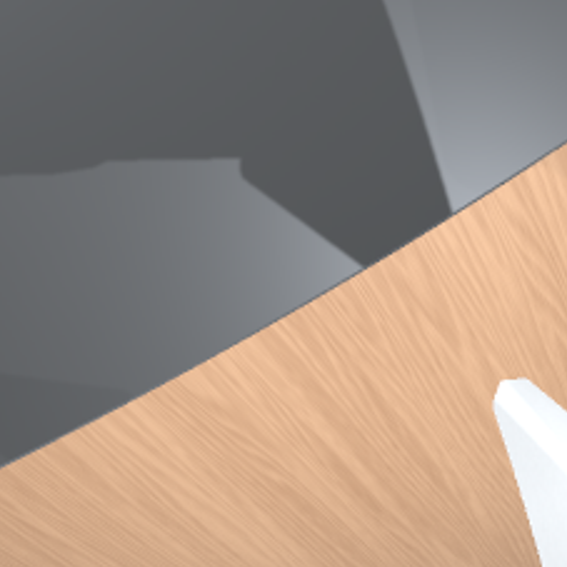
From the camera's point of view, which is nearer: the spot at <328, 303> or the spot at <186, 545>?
The spot at <328, 303>.

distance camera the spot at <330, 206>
86 millimetres.

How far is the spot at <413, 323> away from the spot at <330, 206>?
1096 millimetres.

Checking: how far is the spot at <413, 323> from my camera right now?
1158 millimetres.

